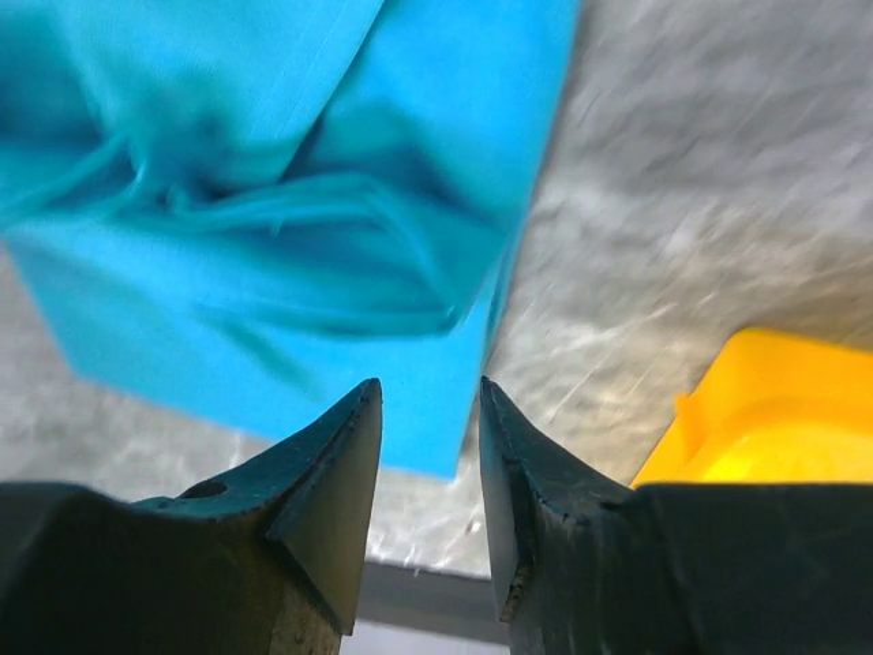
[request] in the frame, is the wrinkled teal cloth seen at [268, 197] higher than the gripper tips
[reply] yes
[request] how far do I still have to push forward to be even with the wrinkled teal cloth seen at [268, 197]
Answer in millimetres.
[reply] 56
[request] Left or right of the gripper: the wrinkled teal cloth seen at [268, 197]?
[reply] left
